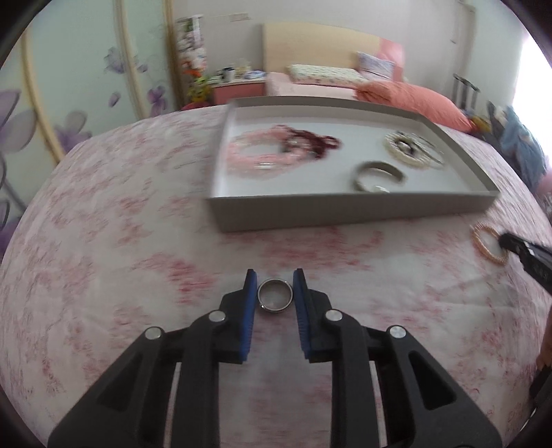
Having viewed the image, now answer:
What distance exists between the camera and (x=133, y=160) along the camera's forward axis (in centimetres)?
22.7

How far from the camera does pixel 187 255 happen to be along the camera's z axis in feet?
0.46

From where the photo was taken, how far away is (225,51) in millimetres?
1489

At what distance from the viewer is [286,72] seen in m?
1.65

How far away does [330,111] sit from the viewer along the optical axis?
274mm

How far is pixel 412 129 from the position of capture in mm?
282

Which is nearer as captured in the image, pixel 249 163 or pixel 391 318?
pixel 391 318

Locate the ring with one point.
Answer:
(275, 295)

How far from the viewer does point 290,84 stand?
4.554 ft

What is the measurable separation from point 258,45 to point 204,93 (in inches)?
27.82

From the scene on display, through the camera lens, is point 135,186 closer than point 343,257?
No

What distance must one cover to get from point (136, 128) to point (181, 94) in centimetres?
196.8

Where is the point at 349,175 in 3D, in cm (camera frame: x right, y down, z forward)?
(7.2, -4.8, 19.4)

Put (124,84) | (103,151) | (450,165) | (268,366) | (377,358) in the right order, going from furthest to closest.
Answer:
(124,84) → (103,151) → (450,165) → (268,366) → (377,358)

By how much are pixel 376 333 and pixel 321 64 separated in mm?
2259

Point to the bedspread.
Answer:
(137, 275)

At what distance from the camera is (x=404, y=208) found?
0.14 meters

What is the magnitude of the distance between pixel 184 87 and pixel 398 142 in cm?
217.8

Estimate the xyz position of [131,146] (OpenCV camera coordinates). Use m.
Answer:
(-0.219, -0.121, 0.255)
